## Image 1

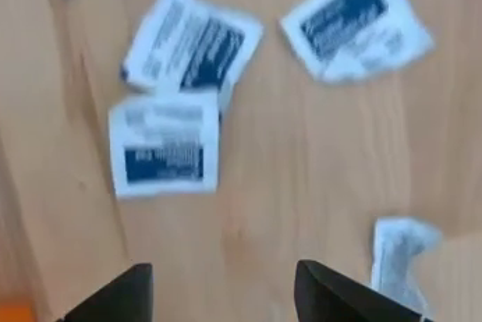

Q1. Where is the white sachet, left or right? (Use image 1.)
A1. right

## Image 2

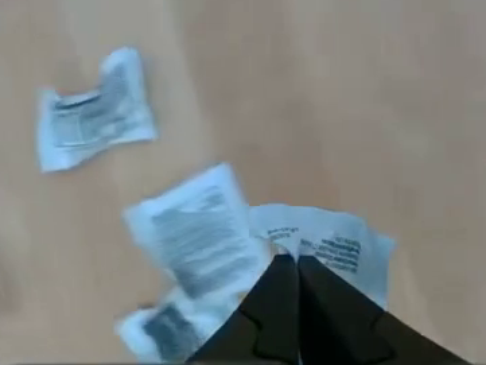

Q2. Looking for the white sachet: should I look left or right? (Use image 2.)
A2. left

